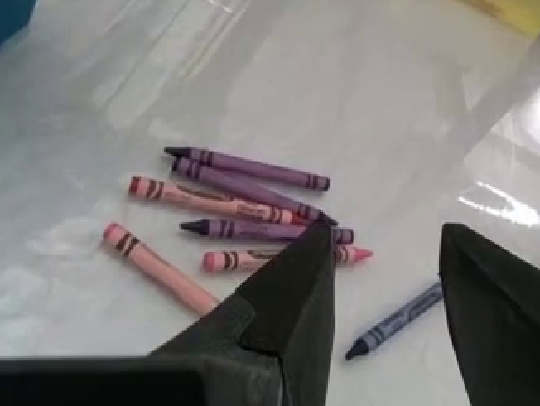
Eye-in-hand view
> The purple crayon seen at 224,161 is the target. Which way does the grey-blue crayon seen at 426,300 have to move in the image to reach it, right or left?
left
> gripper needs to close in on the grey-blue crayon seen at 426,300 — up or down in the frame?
down
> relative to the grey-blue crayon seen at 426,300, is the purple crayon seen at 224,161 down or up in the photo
up
